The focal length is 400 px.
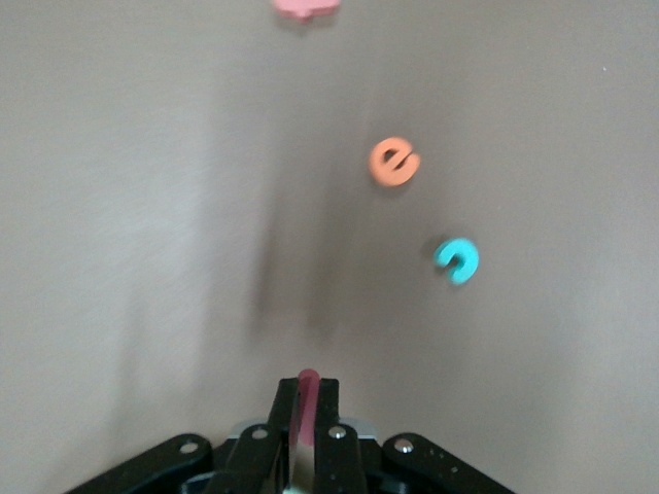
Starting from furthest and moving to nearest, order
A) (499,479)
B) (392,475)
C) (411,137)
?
(499,479), (411,137), (392,475)

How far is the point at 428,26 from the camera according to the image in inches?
8.64

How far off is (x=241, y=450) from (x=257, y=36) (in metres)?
0.190

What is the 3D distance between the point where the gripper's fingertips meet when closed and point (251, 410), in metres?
0.069

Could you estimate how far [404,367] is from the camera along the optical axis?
9.19 inches

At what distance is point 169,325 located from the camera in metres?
0.207

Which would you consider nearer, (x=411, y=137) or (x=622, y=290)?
(x=411, y=137)

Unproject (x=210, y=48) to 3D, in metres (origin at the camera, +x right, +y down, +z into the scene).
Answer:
(-0.061, -0.102, 0.199)

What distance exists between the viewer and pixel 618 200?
9.91 inches

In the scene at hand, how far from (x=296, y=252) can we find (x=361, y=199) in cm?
4.7

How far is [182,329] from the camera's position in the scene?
0.683ft

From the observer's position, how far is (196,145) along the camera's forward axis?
202 mm

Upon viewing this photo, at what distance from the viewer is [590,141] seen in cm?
24.4

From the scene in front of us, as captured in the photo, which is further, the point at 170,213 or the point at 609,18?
the point at 609,18

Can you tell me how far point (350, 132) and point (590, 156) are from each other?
6.03 inches

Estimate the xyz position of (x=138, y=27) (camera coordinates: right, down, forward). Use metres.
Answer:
(-0.094, -0.109, 0.192)

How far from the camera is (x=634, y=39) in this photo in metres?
0.244

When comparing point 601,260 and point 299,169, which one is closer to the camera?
point 299,169

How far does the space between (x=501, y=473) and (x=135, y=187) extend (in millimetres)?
275

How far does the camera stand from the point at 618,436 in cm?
26.6

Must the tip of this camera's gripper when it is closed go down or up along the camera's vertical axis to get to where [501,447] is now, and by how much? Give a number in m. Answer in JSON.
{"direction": "down", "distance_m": 0.062}

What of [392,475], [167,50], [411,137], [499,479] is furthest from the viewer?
[499,479]

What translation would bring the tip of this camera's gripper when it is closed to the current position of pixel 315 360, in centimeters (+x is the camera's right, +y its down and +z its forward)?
(0.1, -0.1, 5.9)

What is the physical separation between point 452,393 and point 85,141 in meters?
0.243

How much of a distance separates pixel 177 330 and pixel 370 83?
16.7 cm

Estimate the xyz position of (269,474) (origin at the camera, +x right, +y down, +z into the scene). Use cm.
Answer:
(-1.6, 5.5, 9.8)

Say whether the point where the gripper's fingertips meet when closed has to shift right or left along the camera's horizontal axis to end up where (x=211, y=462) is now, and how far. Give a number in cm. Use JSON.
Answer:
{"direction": "left", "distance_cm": 2.3}
